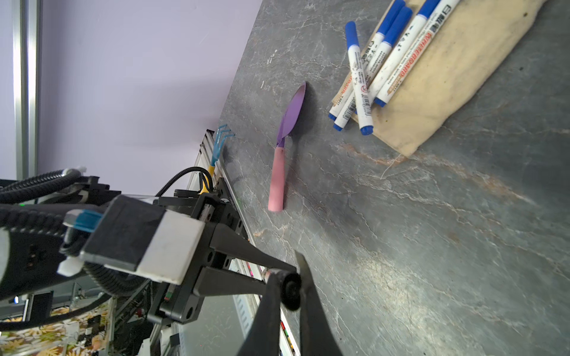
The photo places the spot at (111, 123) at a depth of 0.551 m.
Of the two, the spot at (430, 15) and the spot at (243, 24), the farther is the spot at (243, 24).
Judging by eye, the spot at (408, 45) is 0.202 m from the camera.
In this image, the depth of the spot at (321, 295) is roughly 0.263 m.
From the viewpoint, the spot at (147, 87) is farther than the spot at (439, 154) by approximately 0.348 m.
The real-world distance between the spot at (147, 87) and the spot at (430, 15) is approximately 0.624 m.
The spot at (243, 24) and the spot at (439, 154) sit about 0.561 m from each other.
